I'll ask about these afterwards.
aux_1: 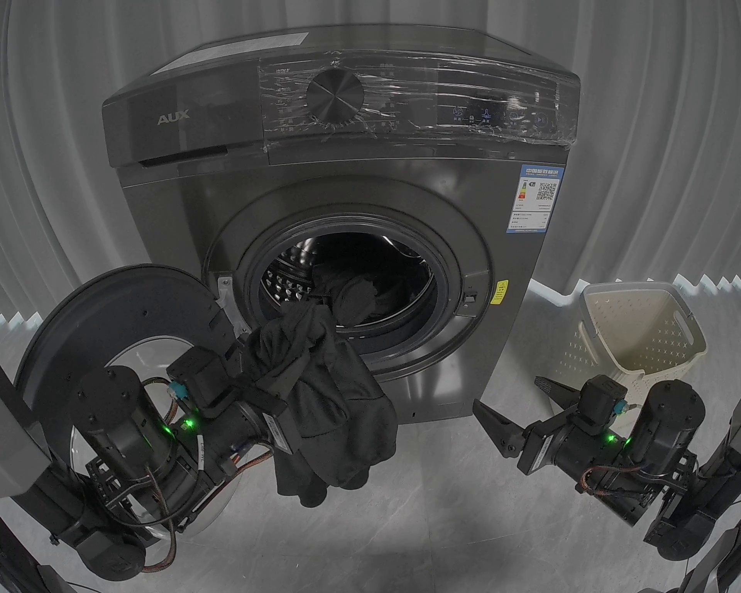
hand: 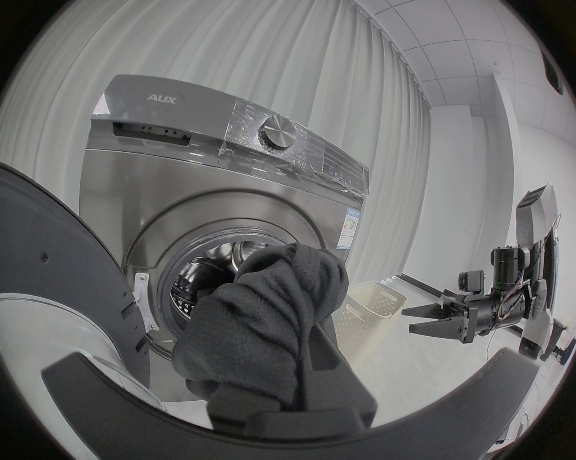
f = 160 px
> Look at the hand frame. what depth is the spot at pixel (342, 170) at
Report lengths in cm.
32.6 centimetres, roughly.
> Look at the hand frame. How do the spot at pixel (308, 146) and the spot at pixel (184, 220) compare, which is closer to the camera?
The spot at pixel (184, 220) sits closer.
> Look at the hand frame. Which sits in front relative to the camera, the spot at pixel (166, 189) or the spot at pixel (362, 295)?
The spot at pixel (166, 189) is closer.
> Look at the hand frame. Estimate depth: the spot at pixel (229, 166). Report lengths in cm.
The spot at pixel (229, 166) sits about 21.3 centimetres away.
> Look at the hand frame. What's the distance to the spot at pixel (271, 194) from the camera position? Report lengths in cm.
Maybe 26.2 centimetres.
